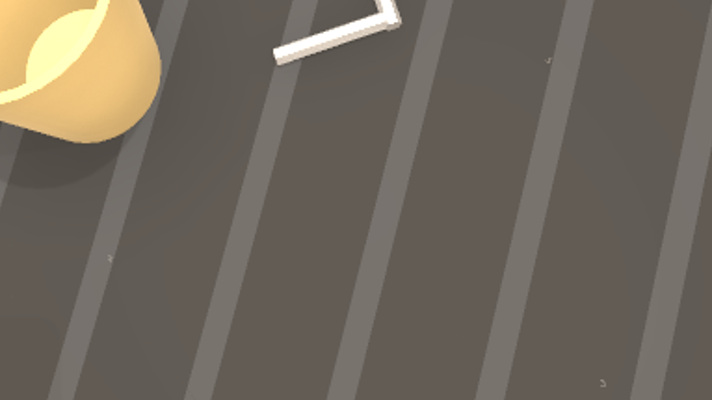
depth of the cup located at [10, 6] -> 30.1 cm, roughly.
how far apart the hex key located at [350, 28] and the cup located at [10, 6] -> Looks like 11.3 cm.
Find the distance between the hex key located at [350, 28] and the camera. -> Close to 31.0 cm.
Guess how far point [348, 144] is from the lens. -> It's about 30.9 cm away.
depth of point [287, 64] -> About 31.6 cm from the camera.
Give the 3D distance separating point [348, 144] and point [285, 75]. -> I get 3.3 cm.
Say how far point [335, 373] is from point [404, 140]. -> About 7.9 cm.
Tell me if point [335, 373] is beyond 53 cm from the camera. -> no
